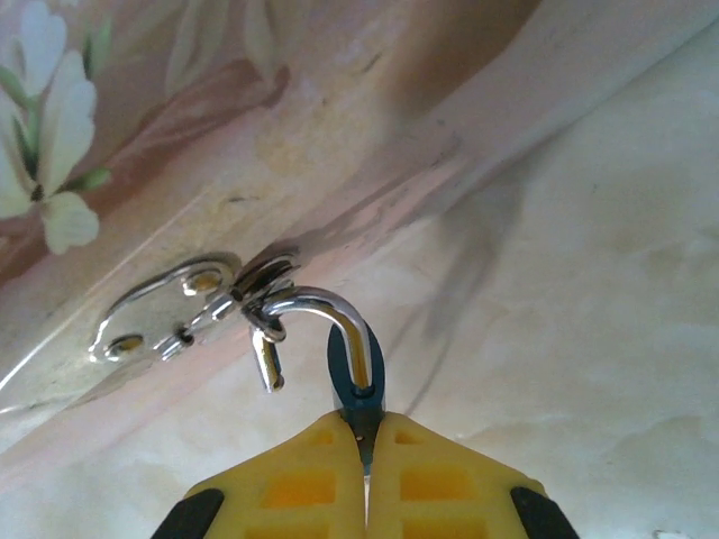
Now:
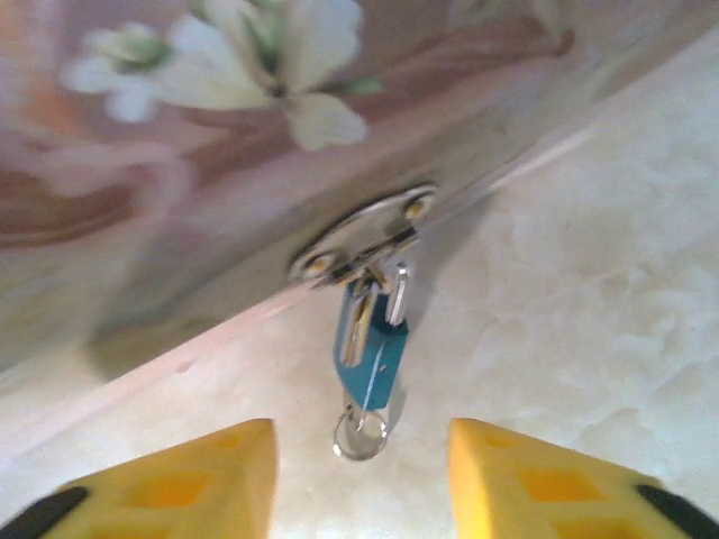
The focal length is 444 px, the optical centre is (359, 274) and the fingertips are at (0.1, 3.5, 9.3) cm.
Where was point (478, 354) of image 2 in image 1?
[485, 350]
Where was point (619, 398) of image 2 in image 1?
[673, 401]
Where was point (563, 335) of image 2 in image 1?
[593, 325]
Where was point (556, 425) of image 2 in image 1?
[587, 432]
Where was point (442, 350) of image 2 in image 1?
[445, 347]
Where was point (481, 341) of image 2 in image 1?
[488, 336]
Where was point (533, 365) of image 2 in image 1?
[554, 362]
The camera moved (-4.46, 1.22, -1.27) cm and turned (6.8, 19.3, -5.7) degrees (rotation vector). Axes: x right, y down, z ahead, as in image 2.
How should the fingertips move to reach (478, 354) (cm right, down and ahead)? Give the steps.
Match in image 1: (485, 350)
Lens distortion: small
Corrected for the turn = (485, 350) rotated by (-6.8, -19.3, 5.7) degrees = (323, 407)
Parallax in x = 323 - 478 = -155 px
Pixels from centre = 323 - 359 = -36 px
Depth = (focal length · move right - pixels from centre · move ahead) / parallax = (444 · (-4.46) - (-36) · (-1.27)) / (-155) = (-1980.24 - 45.72) / (-155) = -2025.96 / (-155) = 13.1 cm
Right of the camera = (x - centre x) · depth / focal length = (478 - 359) · 13.1 / 444 = 3.5 cm
Down from the camera = (y - centre y) · depth / focal length = (354 - 274) · 13.1 / 444 = 2.4 cm
Offset = (right, down, depth) - fingertips = (3.5, 2.4, 13.1) - (0.1, 3.5, 9.3) = (3.4, -1.1, 3.8) cm
Would closing now pinch that exact spot? no
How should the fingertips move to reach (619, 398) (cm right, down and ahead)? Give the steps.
Match in image 1: (673, 401)
Lens distortion: small
Corrected for the turn = (673, 401) rotated by (-6.8, -19.3, 5.7) degrees = (480, 457)
Parallax in x = 480 - 619 = -139 px
Pixels from centre = 480 - 359 = 121 px
Depth = (focal length · move right - pixels from centre · move ahead) / parallax = (444 · (-4.46) - 121 · (-1.27)) / (-139) = (-1980.24 - (-153.67)) / (-139) = -1826.57 / (-139) = 13.1 cm
Right of the camera = (x - centre x) · depth / focal length = (619 - 359) · 13.1 / 444 = 7.7 cm
Down from the camera = (y - centre y) · depth / focal length = (398 - 274) · 13.1 / 444 = 3.7 cm
Offset = (right, down, depth) - fingertips = (7.7, 3.7, 13.1) - (0.1, 3.5, 9.3) = (7.6, 0.2, 3.8) cm
Would closing now pinch that exact spot? no
